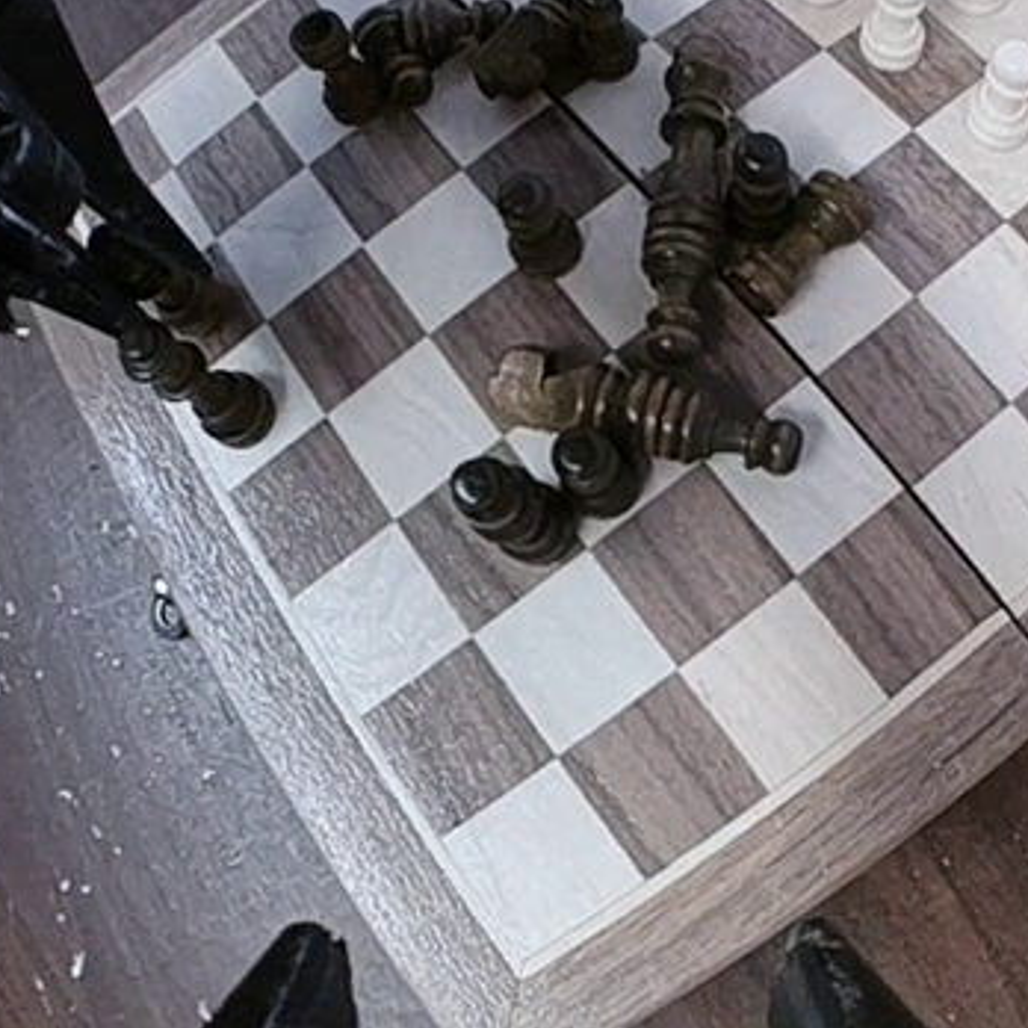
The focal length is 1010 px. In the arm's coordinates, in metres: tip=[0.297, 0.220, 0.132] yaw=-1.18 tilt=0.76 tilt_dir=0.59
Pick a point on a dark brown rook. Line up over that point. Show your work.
Dark brown rook: pixel (831, 205)
Going straight down, the gripper lands at: (648, 873)
Gap right in the picture ≈ 0.044 m
Gap up in the picture ≈ 0.129 m
Picture right, in the arm's axes = (cos(yaw), sin(yaw)) = (cos(-1.18), sin(-1.18)) = (0.381, -0.925)
Picture up, in the arm's axes = (-sin(yaw), cos(yaw)) = (0.925, 0.381)
Move = gap right × picture right + gap up × picture up = 0.044 × (0.381, -0.925) + 0.129 × (0.925, 0.381) = (0.136, 0.008) m
New position = tip + move = (0.297, 0.220) + (0.136, 0.008) = (0.433, 0.228) m
Length of the move = √(0.136² + 0.008²) = 0.136 m
Lined up already (within 0.02 m)? 0.136 ≥ 0.02, so no
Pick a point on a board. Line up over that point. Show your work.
Board: pixel (580, 778)
Going straight down, the gripper lands at: (648, 873)
Gap right in the picture ≈ -0.014 m
Gap up in the picture ≈ 0.020 m
Picture right, in the arm's axes = (cos(yaw), sin(yaw)) = (cos(-1.18), sin(-1.18)) = (0.381, -0.925)
Picture up, in the arm's axes = (-sin(yaw), cos(yaw)) = (0.925, 0.381)
Move = gap right × picture right + gap up × picture up = -0.014 × (0.381, -0.925) + 0.020 × (0.925, 0.381) = (0.013, 0.021) m
New position = tip + move = (0.297, 0.220) + (0.013, 0.021) = (0.310, 0.241) m
Length of the move = √(0.013² + 0.021²) = 0.025 m
Lined up already (within 0.02 m)? 0.025 ≥ 0.02, so no
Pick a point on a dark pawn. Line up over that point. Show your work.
Dark pawn: pixel (521, 515)
Going straight down, the gripper lands at: (648, 873)
Gap right in the picture ≈ -0.020 m
Gap up in the picture ≈ 0.069 m
Picture right, in the arm's axes = (cos(yaw), sin(yaw)) = (cos(-1.18), sin(-1.18)) = (0.381, -0.925)
Picture up, in the arm's axes = (-sin(yaw), cos(yaw)) = (0.925, 0.381)
Move = gap right × picture right + gap up × picture up = -0.020 × (0.381, -0.925) + 0.069 × (0.925, 0.381) = (0.056, 0.045) m
New position = tip + move = (0.297, 0.220) + (0.056, 0.045) = (0.353, 0.265) m
Length of the move = √(0.056² + 0.045²) = 0.072 m
Lined up already (within 0.02 m)? 0.072 ≥ 0.02, so no
